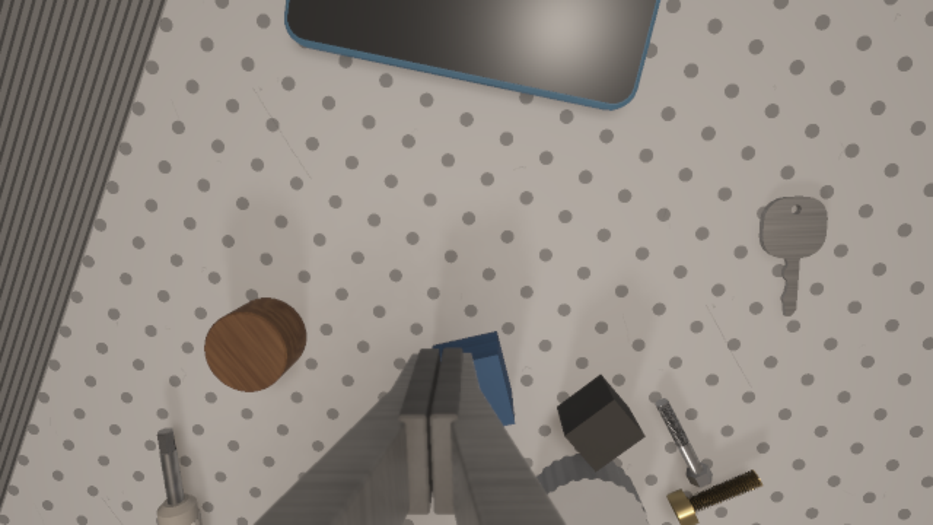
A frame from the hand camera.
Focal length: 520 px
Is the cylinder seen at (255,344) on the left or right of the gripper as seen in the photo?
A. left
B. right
A
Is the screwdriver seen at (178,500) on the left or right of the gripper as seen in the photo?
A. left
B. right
A
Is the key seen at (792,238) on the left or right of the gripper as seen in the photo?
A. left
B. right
B
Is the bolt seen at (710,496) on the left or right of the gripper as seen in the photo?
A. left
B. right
B
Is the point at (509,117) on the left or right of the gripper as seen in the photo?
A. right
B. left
A
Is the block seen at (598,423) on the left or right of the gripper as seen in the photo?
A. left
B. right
B
